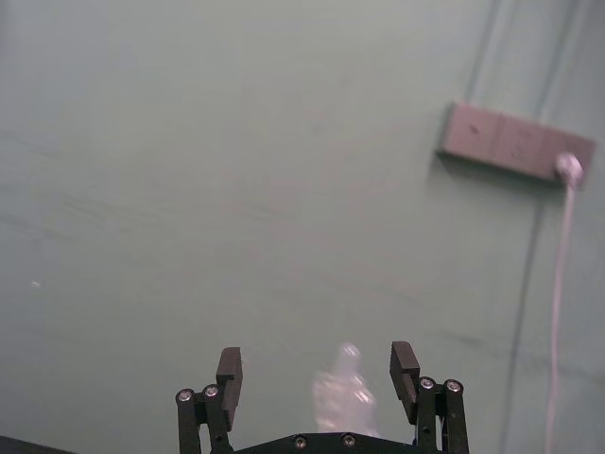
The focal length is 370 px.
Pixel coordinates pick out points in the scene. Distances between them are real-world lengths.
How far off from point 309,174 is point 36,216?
47.1 cm

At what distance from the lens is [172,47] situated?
59.2 cm

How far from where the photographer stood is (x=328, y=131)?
62.2cm

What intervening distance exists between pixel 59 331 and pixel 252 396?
37.0 cm

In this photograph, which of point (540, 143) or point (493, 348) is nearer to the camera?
point (540, 143)

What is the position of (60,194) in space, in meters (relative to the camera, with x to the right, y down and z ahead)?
(-0.405, -0.057, 0.623)

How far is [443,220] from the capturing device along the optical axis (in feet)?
2.14

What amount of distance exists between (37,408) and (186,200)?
0.49 metres

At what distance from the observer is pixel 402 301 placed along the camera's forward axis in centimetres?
66.5

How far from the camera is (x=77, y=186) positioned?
0.62 metres

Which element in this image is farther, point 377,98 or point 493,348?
point 493,348

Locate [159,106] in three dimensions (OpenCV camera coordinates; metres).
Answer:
(-0.231, -0.198, 0.603)

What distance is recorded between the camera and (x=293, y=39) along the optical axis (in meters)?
0.60

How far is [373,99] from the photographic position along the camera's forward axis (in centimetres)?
62.3

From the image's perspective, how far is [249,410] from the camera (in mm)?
700

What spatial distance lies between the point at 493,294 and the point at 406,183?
10.36 inches

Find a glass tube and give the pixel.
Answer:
(344, 398)
